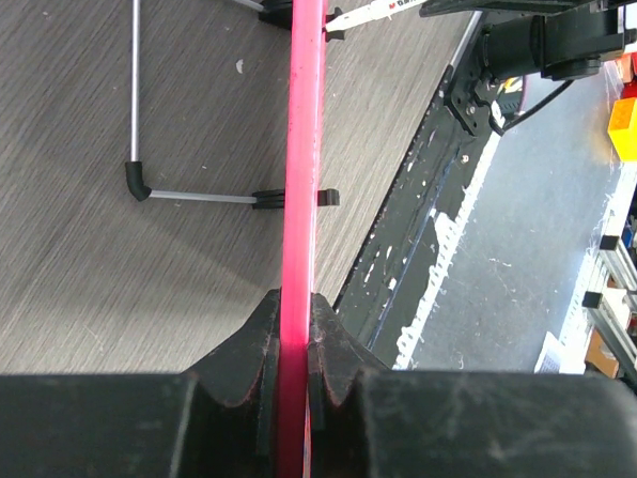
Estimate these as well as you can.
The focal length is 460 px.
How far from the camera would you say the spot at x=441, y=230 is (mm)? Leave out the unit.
524

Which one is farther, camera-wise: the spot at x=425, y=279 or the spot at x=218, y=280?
spot at x=425, y=279

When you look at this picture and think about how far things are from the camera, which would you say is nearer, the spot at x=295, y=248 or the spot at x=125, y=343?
spot at x=295, y=248

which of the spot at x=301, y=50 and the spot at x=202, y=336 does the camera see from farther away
spot at x=202, y=336

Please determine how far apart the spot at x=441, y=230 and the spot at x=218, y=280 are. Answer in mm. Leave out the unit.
281

